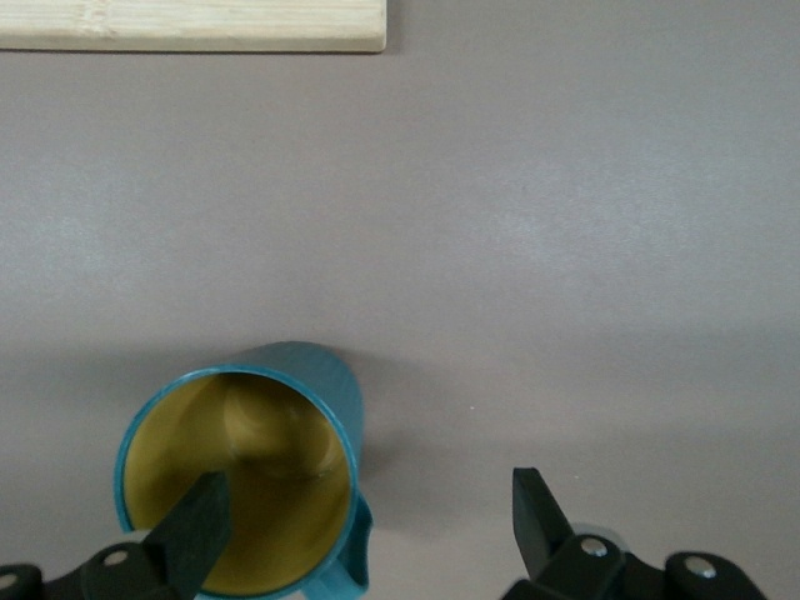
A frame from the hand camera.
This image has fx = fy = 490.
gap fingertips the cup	4 inches.
